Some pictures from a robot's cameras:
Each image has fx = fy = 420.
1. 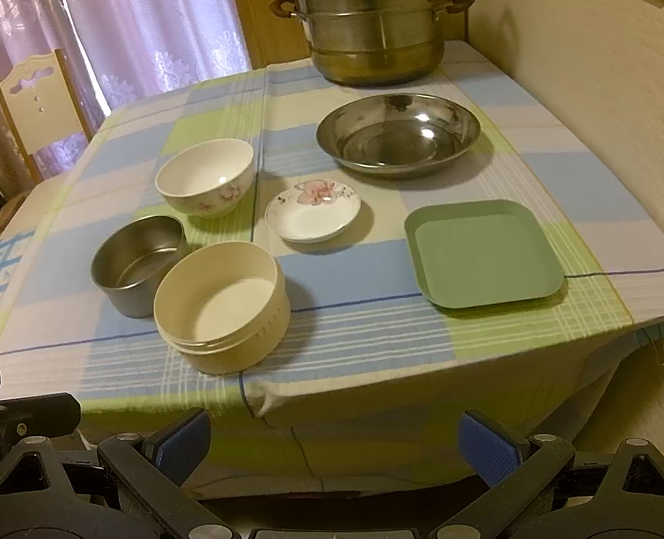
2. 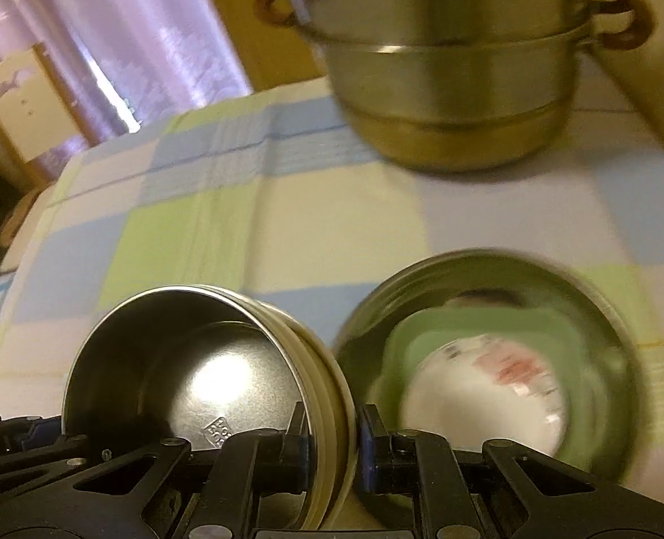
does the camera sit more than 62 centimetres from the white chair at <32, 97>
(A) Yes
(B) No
A
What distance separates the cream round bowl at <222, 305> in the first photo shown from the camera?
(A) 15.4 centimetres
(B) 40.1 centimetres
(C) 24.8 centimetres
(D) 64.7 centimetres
B
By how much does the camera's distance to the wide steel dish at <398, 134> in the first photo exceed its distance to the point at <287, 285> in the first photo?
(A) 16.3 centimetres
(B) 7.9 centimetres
A
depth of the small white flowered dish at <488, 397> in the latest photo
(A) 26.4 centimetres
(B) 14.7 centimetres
A
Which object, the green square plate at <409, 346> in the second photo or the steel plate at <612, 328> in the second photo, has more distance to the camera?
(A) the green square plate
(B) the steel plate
A
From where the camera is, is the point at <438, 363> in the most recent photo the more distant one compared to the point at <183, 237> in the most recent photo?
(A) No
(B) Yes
A
